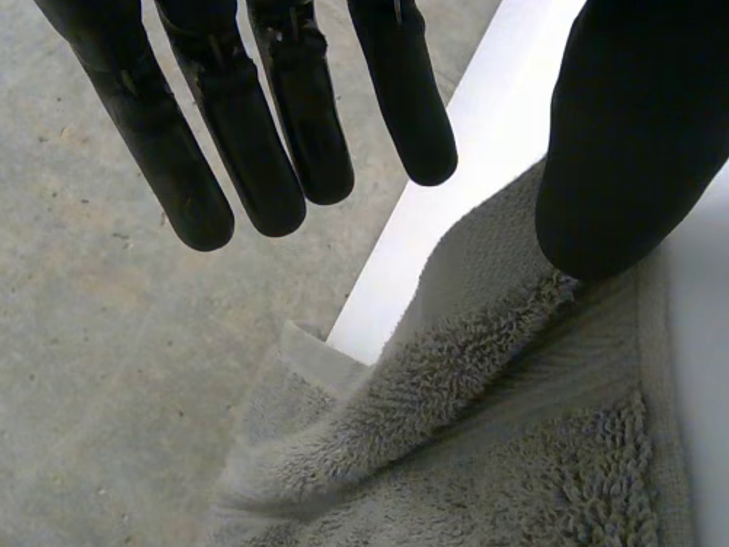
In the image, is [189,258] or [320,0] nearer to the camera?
[189,258]

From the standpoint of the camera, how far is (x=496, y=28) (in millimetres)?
499

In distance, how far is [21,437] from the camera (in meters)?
0.37

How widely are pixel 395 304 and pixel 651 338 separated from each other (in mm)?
203

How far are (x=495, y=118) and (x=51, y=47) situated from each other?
0.33 meters

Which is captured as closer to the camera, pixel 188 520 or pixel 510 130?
pixel 510 130

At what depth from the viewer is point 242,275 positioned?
1.427 feet

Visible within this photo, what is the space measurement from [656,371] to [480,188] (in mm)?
182

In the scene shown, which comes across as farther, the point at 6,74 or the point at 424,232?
the point at 6,74

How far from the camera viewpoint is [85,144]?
41.5 cm

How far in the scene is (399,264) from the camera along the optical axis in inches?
14.02

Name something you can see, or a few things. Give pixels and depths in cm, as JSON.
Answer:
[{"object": "concrete floor", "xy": [48, 387], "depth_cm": 37.8}]

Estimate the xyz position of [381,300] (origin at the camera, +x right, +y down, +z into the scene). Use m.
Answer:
(0.011, 0.016, 0.345)

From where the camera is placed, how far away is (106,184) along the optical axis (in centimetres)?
41.5

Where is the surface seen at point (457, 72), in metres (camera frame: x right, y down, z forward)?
(0.089, -0.193, 0.539)

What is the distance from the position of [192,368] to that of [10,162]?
0.19 meters

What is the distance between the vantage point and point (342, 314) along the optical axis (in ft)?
1.43

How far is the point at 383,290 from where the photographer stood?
0.35 meters
